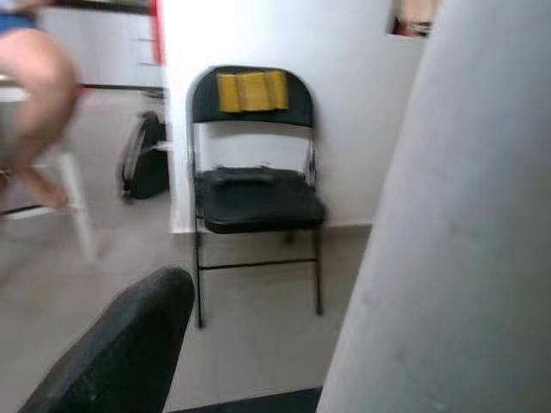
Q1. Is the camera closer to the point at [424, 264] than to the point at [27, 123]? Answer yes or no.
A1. Yes

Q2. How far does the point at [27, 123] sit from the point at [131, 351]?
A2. 114.1 centimetres

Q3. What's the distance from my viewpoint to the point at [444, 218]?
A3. 6.3 centimetres

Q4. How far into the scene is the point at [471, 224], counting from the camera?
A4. 6.1 centimetres

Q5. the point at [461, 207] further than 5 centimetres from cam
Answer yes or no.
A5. Yes

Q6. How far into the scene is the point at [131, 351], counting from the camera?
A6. 6.8 centimetres

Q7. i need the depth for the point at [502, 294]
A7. 6.1 centimetres

